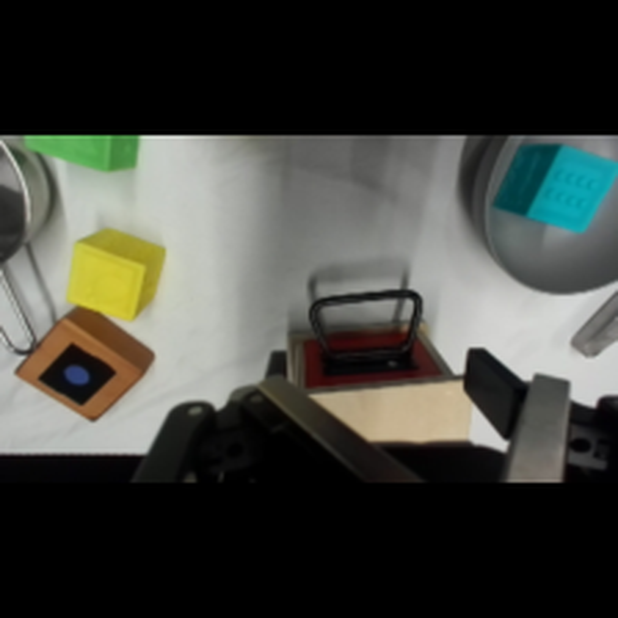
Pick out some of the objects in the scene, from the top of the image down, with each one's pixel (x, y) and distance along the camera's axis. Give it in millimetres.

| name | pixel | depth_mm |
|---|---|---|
| cyan block | [555, 186] | 267 |
| metal strainer | [26, 205] | 256 |
| gray metal pan | [544, 257] | 338 |
| yellow block | [114, 274] | 281 |
| brown block | [86, 362] | 328 |
| wooden box | [429, 404] | 280 |

